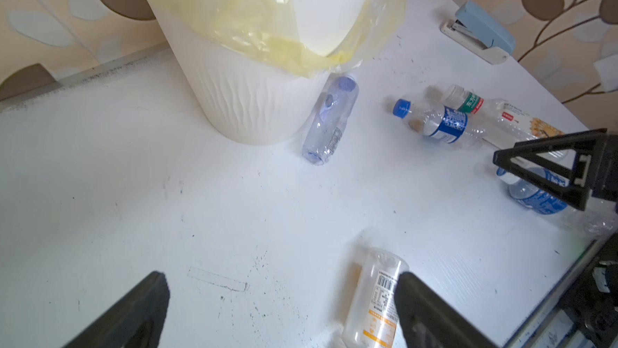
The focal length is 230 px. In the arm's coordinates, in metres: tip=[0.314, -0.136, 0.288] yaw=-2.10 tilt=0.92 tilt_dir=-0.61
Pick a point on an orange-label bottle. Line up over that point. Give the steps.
Orange-label bottle: pixel (374, 305)
Where the gripper would land: (263, 276)
Error right in the image ≈ 0.136 m
Error up in the image ≈ -0.031 m
Image right, in the arm's axes = (cos(yaw), sin(yaw)) = (cos(-2.10), sin(-2.10)) = (-0.505, -0.863)
Image up, in the arm's axes = (-sin(yaw), cos(yaw)) = (0.863, -0.505)
Move = error right · image right + error up · image up = 0.136 · (-0.505, -0.863) + (-0.031) · (0.863, -0.505) = (-0.095, -0.102) m
Target = tip + move = (0.314, -0.136) + (-0.095, -0.102) = (0.219, -0.238) m
Length of the move = √((-0.095)² + (-0.102)²) = 0.139 m
Already lined up (within 0.02 m)? 0.139 ≥ 0.02, so no
